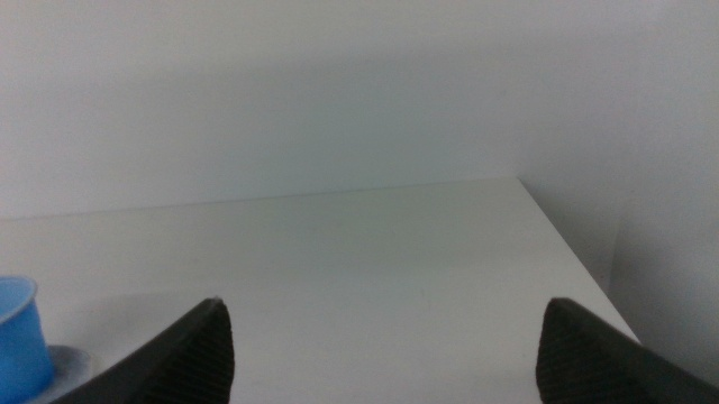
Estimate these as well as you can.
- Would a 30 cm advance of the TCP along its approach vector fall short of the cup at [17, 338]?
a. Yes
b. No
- b
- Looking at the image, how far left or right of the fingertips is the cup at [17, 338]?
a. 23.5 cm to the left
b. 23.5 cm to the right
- a
